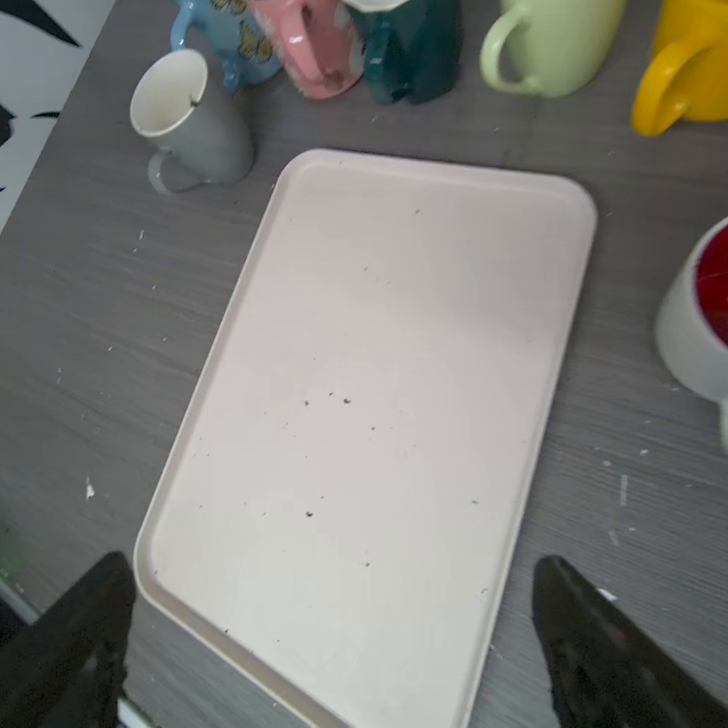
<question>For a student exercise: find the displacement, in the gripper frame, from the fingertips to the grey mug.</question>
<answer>Roughly 11.3 centimetres left, 3.6 centimetres up and 36.1 centimetres forward.</answer>
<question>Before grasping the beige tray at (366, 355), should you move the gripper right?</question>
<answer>yes</answer>
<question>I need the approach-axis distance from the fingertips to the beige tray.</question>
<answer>25.7 centimetres more.</answer>
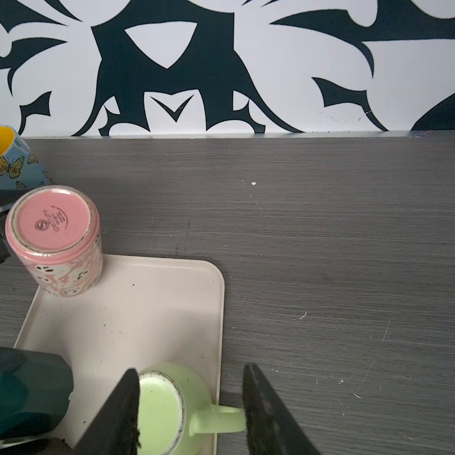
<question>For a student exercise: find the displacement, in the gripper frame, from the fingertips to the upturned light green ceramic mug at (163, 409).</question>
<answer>Roughly 2.1 centimetres left, 12.2 centimetres down and 5.9 centimetres forward.</answer>
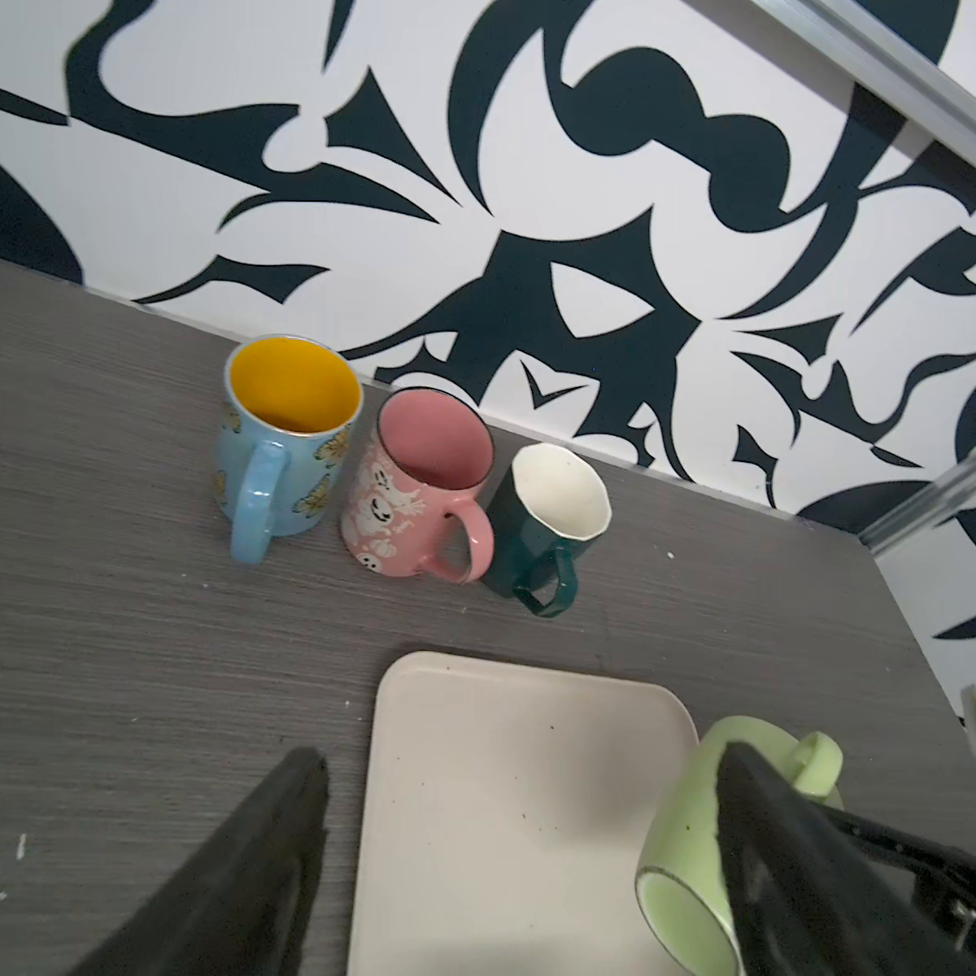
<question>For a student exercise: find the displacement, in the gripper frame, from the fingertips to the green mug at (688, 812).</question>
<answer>Roughly 8.9 centimetres right, 18.2 centimetres down and 11.1 centimetres forward.</answer>
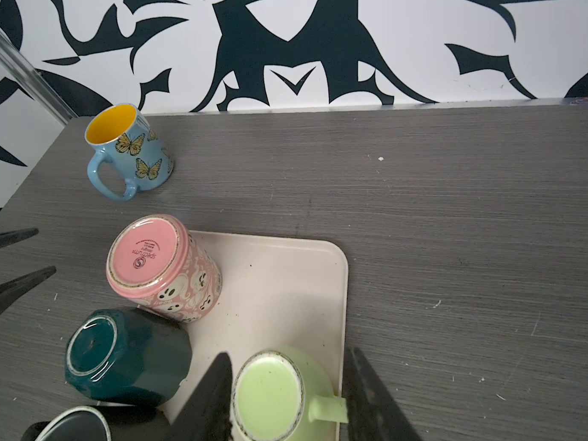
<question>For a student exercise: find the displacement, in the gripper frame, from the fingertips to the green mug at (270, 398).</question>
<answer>Roughly 1.2 centimetres left, 13.8 centimetres down and 6.8 centimetres forward.</answer>
